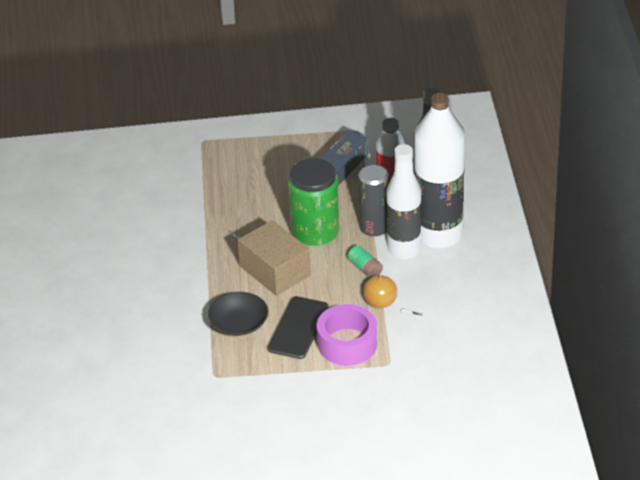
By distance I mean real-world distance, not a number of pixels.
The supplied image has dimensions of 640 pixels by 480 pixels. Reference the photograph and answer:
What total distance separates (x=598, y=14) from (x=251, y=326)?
0.830 m

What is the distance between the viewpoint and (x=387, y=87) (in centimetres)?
592.9

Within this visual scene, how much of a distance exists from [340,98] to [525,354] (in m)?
1.995

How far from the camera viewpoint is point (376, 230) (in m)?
4.227

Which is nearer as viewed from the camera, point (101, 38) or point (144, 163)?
point (144, 163)

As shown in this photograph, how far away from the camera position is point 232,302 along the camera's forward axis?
4107mm

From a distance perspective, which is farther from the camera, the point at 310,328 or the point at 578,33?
the point at 578,33

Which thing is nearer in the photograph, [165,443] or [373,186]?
[165,443]

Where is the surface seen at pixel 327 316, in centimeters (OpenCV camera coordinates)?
(1.3, 13.2, 402.4)

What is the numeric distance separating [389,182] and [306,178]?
0.233 m

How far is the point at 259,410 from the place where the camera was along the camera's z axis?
3.929 metres

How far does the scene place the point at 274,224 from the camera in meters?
4.177

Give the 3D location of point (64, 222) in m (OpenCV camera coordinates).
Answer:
(-0.472, -0.032, 4.297)

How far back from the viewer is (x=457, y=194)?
414.9cm

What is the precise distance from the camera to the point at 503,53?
6.020 meters

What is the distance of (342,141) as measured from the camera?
14.374 feet

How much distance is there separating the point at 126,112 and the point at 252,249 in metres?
1.824

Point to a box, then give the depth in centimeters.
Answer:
(274, 257), 411.3 centimeters
